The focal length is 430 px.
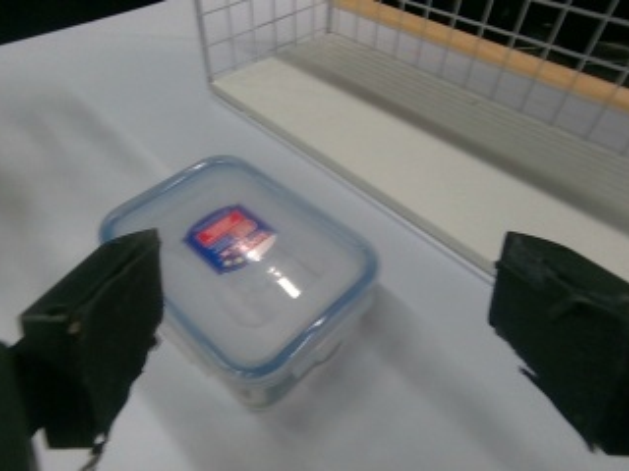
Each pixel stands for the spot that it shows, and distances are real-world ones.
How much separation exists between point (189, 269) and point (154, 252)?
10.8 centimetres

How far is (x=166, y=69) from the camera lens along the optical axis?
420 mm

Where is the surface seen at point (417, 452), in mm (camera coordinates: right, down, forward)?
(45, 95, 190)

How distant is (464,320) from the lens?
0.237 m

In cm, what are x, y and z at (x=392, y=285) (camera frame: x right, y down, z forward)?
(4.4, 2.9, 25.1)

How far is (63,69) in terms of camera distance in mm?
415

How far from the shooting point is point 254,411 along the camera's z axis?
7.78 inches

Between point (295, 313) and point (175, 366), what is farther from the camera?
point (175, 366)

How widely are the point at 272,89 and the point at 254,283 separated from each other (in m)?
0.236

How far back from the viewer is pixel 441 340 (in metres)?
0.228

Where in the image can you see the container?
(248, 265)

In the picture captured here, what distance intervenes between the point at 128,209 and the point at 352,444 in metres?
0.157

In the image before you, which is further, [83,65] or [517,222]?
[83,65]

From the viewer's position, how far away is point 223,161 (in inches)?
9.55

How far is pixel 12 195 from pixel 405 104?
30.8 cm

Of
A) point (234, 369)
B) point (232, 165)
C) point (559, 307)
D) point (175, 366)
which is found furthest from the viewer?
point (232, 165)

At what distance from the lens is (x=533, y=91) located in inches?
14.84

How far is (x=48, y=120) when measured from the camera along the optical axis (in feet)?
1.161
